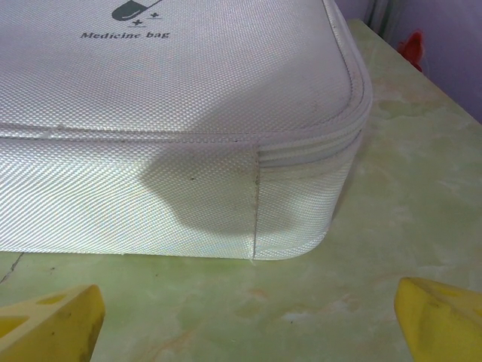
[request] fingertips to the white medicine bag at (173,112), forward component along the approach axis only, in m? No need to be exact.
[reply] 0.05 metres.
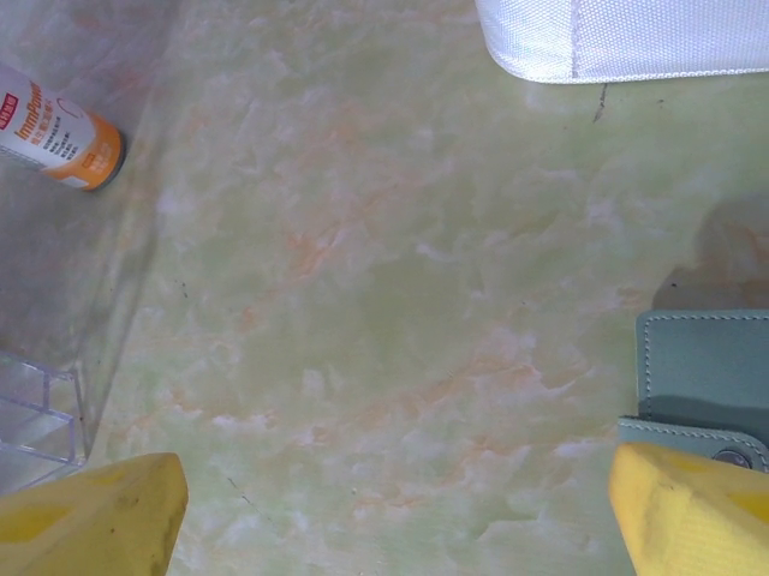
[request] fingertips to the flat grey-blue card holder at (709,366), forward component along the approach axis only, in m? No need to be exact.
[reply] 0.06 metres.
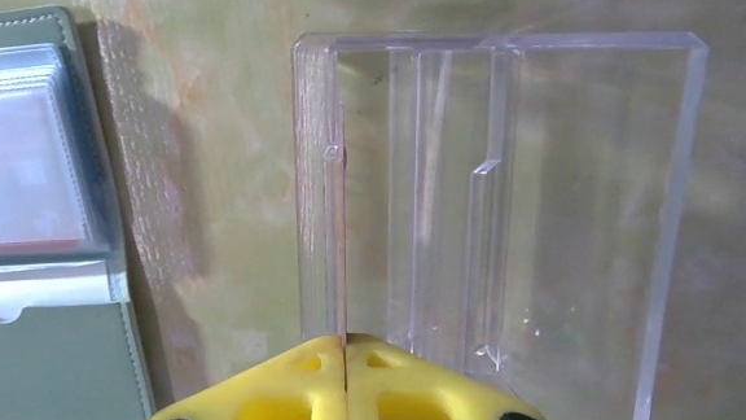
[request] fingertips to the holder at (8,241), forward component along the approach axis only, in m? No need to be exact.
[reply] 0.07 metres.
